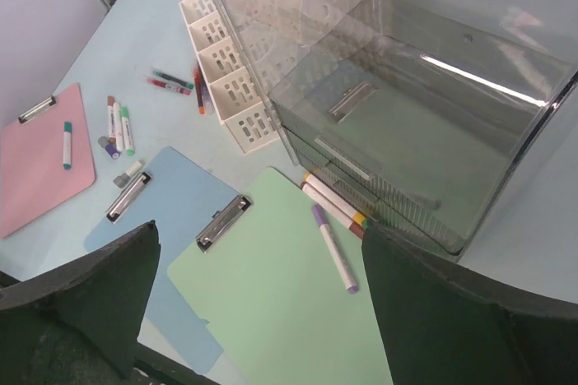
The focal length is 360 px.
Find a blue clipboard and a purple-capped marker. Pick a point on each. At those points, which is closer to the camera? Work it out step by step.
Blue clipboard: at (179, 200), depth ≈ 56.3 cm
Purple-capped marker: at (320, 216), depth ≈ 46.9 cm
Compare the depths: 46.9 < 56.3
Closer to the camera: purple-capped marker
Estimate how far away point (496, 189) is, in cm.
19.9
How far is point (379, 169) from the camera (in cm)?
30.2
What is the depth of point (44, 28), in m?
0.85
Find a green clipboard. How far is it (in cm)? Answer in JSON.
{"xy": [293, 329], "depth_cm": 42.5}
